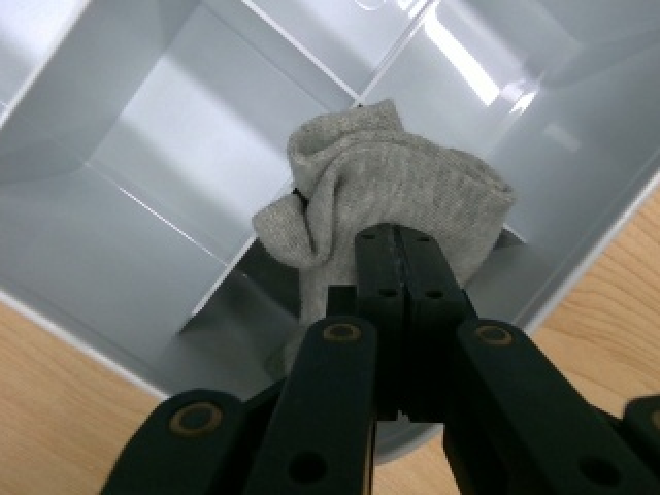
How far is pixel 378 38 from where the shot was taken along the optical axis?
0.161 m

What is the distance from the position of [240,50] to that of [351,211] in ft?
0.304

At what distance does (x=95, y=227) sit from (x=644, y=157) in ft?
0.499

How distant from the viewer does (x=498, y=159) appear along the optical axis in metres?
0.169

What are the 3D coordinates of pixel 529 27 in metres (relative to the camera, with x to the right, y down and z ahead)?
(0.074, -0.082, 0.161)

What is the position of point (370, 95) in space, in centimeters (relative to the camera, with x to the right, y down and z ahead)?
(1.5, -5.6, 16.5)

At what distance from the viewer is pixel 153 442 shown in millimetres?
53

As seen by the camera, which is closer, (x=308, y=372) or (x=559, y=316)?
(x=308, y=372)

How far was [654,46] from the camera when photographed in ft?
0.417

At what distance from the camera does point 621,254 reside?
0.610 ft

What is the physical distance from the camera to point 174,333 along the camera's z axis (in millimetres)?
109

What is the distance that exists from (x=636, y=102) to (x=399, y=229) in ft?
0.269

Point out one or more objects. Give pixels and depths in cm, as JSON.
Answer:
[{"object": "white divided tray", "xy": [73, 176], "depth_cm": 15.6}, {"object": "grey sock", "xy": [386, 203], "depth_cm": 10.0}]

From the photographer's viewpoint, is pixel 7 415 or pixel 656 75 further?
pixel 7 415

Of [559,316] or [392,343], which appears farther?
[559,316]

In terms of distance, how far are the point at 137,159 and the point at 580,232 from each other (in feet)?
0.480

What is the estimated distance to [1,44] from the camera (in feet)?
0.507

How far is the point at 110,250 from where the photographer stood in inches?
5.30
